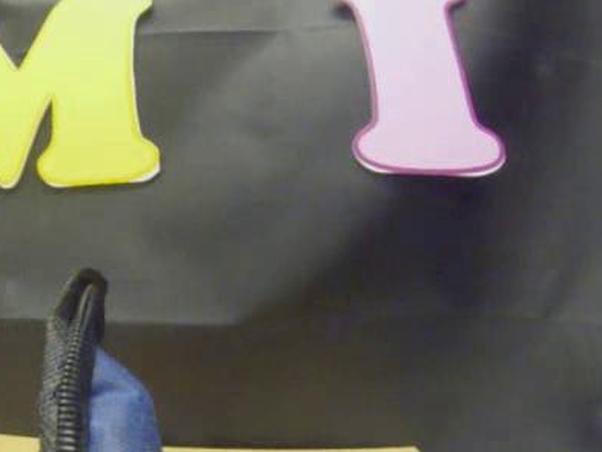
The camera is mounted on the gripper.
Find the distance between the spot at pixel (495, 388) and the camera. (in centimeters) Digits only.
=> 55.8
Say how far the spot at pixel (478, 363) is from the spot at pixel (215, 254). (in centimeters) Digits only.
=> 35.0
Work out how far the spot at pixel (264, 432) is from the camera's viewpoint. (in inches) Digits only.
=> 22.1
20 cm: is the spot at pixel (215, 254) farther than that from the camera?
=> yes
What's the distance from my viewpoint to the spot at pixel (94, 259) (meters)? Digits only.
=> 0.522
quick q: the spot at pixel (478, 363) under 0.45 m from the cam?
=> no
